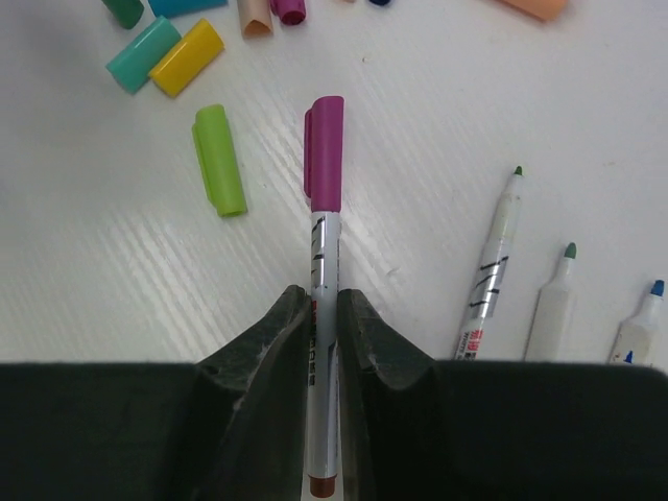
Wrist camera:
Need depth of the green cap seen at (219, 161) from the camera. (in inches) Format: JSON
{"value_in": 6.1}

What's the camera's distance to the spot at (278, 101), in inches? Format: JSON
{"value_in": 6.5}

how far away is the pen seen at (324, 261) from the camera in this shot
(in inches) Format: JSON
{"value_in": 5.6}

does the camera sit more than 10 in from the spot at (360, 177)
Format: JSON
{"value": false}

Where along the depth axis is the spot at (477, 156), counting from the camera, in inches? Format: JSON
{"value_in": 6.5}

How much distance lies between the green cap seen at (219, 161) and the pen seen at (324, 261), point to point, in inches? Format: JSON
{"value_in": 2.2}

